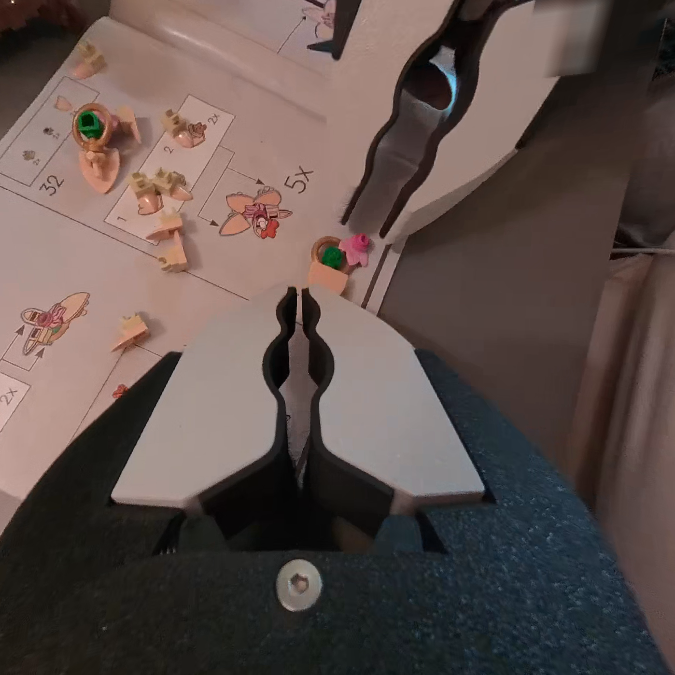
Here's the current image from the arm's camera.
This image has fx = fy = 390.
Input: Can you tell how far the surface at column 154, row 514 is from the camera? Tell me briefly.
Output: Roughly 61 millimetres.
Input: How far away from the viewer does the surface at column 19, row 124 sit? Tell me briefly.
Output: Its depth is about 150 millimetres.
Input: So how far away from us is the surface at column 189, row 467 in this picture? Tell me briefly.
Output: I'd estimate 68 millimetres.
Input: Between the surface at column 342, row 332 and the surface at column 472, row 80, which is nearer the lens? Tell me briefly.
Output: The nearer one is the surface at column 342, row 332.
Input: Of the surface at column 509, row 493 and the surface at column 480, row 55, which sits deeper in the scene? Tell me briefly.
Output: The surface at column 480, row 55 is the farther one.
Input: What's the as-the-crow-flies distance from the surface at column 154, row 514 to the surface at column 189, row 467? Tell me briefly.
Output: 9 millimetres or so.
